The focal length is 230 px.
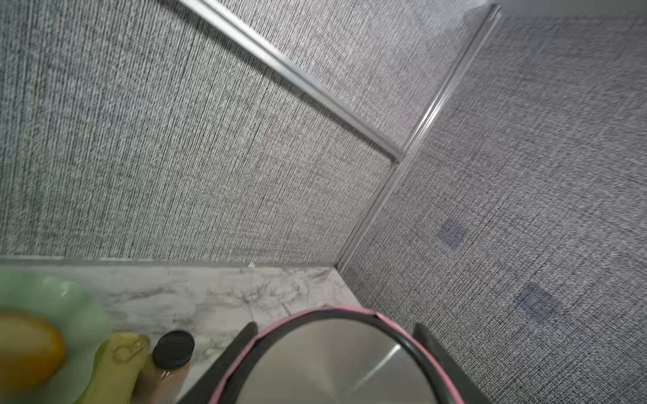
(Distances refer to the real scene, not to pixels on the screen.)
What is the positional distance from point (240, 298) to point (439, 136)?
734mm

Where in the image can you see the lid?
(336, 364)

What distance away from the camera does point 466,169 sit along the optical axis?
0.667m

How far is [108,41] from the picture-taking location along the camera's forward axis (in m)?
0.326

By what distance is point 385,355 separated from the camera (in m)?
0.077

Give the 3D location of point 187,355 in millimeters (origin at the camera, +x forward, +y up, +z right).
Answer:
(285, -177, -181)

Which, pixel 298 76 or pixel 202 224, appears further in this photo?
pixel 202 224

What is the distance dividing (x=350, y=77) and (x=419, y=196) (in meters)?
0.409

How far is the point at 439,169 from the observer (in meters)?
0.720

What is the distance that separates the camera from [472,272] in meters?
0.612

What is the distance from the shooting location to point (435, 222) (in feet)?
2.296

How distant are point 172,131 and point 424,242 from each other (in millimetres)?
702

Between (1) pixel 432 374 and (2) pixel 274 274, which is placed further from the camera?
(2) pixel 274 274

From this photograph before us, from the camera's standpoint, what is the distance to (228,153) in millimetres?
500

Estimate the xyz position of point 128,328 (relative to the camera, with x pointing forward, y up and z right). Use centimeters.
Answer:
(35.4, -18.0, -31.8)

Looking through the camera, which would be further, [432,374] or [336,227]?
[336,227]

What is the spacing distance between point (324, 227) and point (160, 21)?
23.84 inches

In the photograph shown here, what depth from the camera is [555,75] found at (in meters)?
0.565
